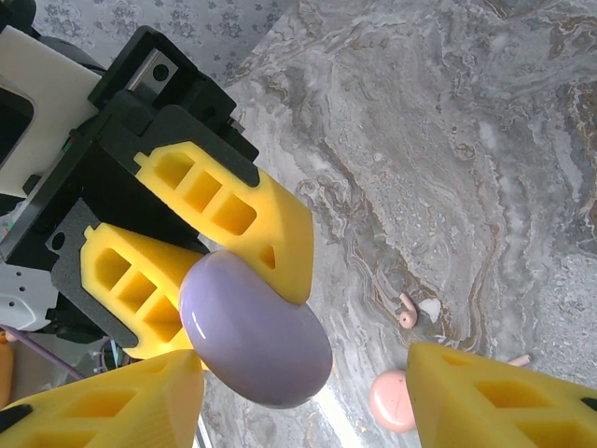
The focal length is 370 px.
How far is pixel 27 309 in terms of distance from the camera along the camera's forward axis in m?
0.440

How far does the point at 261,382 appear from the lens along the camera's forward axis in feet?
0.282

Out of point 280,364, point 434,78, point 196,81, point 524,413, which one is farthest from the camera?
point 434,78

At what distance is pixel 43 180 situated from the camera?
0.436 feet

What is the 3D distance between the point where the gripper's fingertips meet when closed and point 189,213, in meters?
0.053

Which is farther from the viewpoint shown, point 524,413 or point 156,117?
point 156,117

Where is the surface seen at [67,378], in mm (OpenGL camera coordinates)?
(-403, -268, -624)

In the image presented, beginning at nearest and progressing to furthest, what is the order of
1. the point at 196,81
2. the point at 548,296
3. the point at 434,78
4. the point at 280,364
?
the point at 280,364
the point at 196,81
the point at 548,296
the point at 434,78

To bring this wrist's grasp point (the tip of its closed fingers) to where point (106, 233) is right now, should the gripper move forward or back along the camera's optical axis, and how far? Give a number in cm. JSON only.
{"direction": "forward", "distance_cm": 2.7}

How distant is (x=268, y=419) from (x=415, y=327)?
18.8cm

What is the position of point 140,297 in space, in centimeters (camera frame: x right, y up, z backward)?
(-5.3, -2.4, -12.1)

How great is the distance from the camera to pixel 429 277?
344 mm

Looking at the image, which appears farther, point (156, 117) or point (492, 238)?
point (492, 238)

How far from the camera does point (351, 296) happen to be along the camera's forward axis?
0.383m

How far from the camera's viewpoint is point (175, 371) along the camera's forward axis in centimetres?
7.8

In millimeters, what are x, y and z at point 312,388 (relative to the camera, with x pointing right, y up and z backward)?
(3, -42, -93)

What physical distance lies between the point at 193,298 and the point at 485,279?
11.71 inches

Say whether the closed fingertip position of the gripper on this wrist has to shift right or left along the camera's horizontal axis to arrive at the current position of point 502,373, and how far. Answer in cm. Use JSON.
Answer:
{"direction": "right", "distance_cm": 3.9}

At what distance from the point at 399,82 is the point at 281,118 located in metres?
0.179

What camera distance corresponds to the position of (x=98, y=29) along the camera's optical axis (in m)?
0.556

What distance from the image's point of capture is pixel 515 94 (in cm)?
35.6

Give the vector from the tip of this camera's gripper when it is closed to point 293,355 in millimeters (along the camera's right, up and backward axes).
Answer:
(-3, 4, 5)

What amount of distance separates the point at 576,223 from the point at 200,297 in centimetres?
32.3

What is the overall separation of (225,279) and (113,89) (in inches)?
3.70

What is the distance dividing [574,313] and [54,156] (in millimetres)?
346

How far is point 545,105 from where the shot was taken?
0.337 meters
